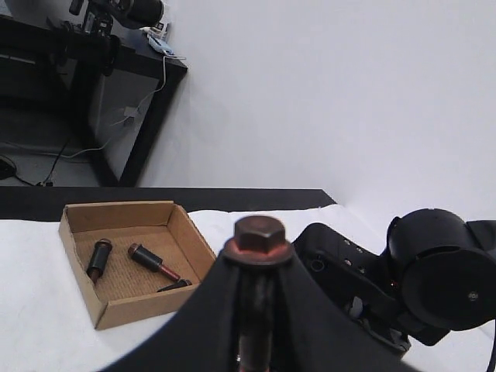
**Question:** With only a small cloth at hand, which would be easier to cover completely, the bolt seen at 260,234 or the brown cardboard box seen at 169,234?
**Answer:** the bolt

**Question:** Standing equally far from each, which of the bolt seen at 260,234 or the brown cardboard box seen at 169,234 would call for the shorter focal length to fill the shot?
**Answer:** the brown cardboard box

